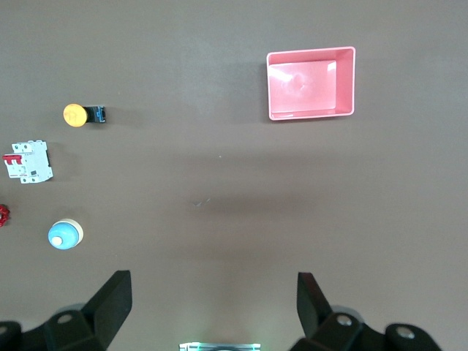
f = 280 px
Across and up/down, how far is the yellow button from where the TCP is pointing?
About 10.2in to the left and 4.9in up.
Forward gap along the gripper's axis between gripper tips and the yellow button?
13.1in from the fingertips.
